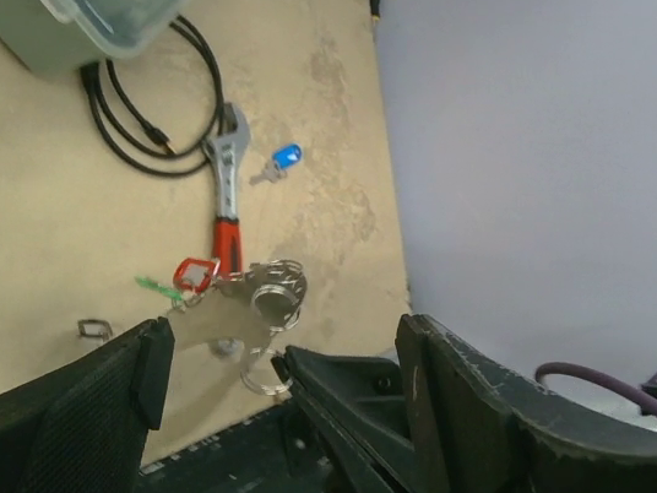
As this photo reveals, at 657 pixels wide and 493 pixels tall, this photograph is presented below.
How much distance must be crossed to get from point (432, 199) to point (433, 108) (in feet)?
0.481

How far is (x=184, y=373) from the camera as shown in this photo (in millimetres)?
487

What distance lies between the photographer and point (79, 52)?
349mm

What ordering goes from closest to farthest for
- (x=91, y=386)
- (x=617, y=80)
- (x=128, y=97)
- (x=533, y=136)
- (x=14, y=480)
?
(x=14, y=480)
(x=91, y=386)
(x=128, y=97)
(x=617, y=80)
(x=533, y=136)

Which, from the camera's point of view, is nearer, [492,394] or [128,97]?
[492,394]

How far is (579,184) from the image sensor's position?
739 mm

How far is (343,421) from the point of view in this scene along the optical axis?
227 mm

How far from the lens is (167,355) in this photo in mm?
145

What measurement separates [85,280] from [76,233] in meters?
0.038

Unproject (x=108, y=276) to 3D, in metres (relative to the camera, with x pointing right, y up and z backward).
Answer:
(-0.183, -0.025, -0.434)

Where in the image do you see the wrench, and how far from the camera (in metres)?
(227,189), 0.535 metres

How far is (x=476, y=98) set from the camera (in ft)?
2.673

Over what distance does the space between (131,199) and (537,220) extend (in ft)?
1.876

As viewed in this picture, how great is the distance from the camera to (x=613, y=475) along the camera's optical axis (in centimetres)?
5.2

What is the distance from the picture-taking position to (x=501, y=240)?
2.650ft

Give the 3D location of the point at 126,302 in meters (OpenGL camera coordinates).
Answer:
(-0.172, -0.047, -0.446)

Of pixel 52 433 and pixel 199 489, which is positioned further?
pixel 199 489

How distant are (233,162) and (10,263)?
237mm
